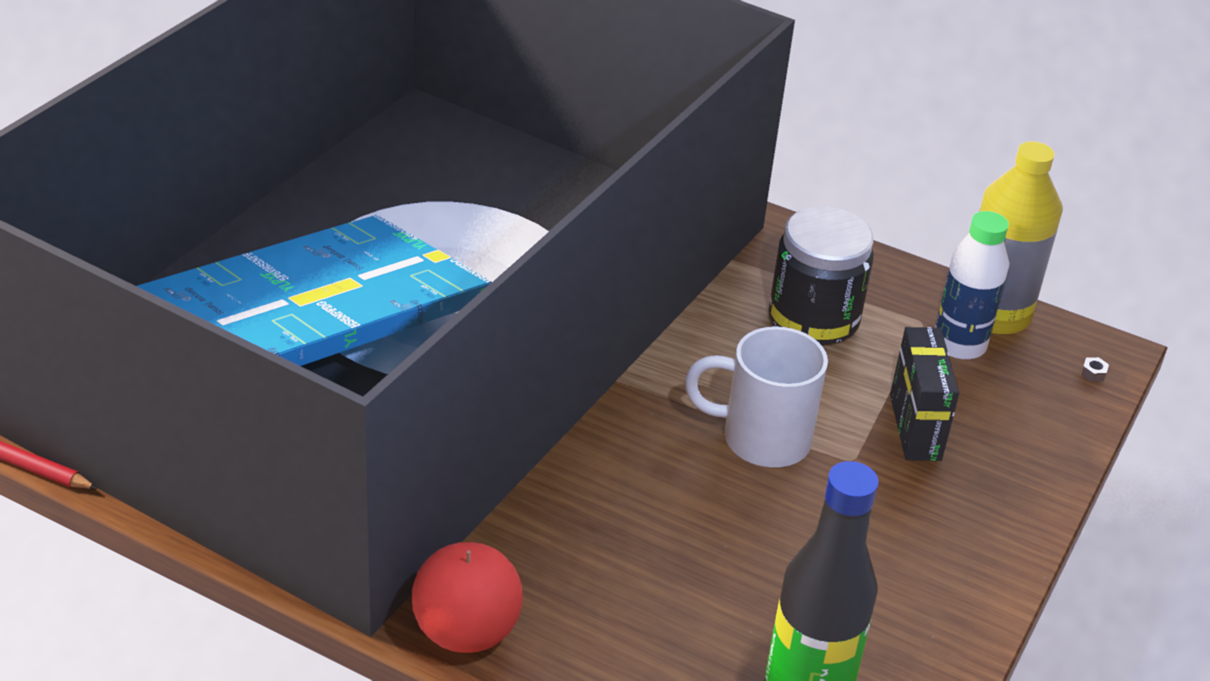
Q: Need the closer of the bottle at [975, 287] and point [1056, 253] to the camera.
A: The bottle at [975, 287]
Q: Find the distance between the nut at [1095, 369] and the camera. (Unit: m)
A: 1.6 metres
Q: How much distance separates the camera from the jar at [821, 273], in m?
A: 1.5 metres
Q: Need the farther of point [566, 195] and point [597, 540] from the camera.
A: Point [566, 195]
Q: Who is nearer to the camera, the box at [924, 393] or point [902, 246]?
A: The box at [924, 393]
